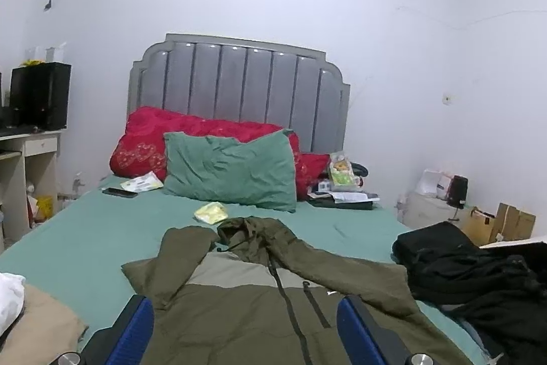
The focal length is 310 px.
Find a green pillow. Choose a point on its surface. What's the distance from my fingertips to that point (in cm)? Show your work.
Where the fingertips would meet: at (244, 297), depth ≈ 13.1 cm
Green pillow: at (222, 169), depth ≈ 135.6 cm
Ahead = object depth - fingertip depth = 135.6 - 13.1 = 122.5 cm
Right of the fingertips ≈ -9.8 cm
Down from the fingertips ≈ -24.7 cm
Total distance = sqrt(ahead^2 + right^2 + down^2) = sqrt(122.5^2 + (-9.8)^2 + (-24.7)^2) = 125.3 cm
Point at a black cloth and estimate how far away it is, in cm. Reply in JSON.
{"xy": [490, 291], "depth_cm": 53.7}
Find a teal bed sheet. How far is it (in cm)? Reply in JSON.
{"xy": [74, 255], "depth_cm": 72.3}
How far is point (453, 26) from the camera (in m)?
1.758
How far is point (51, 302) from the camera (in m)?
0.446
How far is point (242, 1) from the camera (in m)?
1.647
